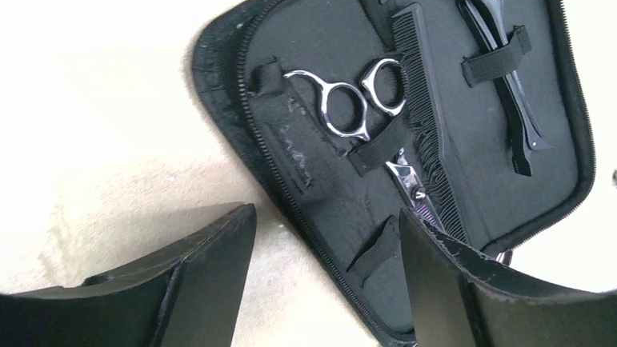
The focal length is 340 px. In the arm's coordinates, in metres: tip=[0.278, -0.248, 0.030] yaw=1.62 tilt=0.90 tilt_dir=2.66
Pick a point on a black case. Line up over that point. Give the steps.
Black case: at (305, 26)
Where the gripper would land: (314, 209)
Gap right in the picture ≈ -0.006 m
Gap up in the picture ≈ 0.079 m
Picture right, in the arm's axes = (cos(yaw), sin(yaw)) = (cos(1.62), sin(1.62)) = (-0.049, 0.999)
Picture up, in the arm's axes = (-sin(yaw), cos(yaw)) = (-0.999, -0.049)
Move = gap right · picture right + gap up · picture up = -0.006 · (-0.049, 0.999) + 0.079 · (-0.999, -0.049) = (-0.079, -0.010) m
New position = tip + move = (0.278, -0.248) + (-0.079, -0.010) = (0.199, -0.258) m
Distance to move = √((-0.079)² + (-0.010)²) = 0.080 m
Lined up already (within 0.02 m)? 0.080 ≥ 0.02, so no
